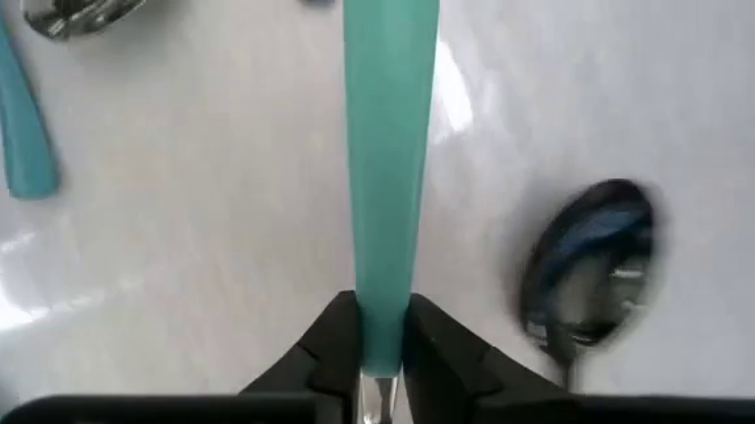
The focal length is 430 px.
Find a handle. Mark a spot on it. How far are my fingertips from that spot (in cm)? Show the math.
Where the fingertips would meet: pixel (380, 311), depth: about 10.9 cm
Handle: pixel (33, 177), depth: about 16.3 cm
Forward = object depth - fingertip depth = 16.3 - 10.9 = 5.4 cm
Right of the fingertips: about -12.9 cm
Down from the fingertips: about -4.2 cm
Distance = sqrt(forward^2 + right^2 + down^2) = sqrt(5.4^2 + (-12.9)^2 + (-4.2)^2) = 14.6 cm
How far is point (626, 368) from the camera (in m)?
0.158
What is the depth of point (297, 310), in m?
0.166
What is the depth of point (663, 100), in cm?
14.2
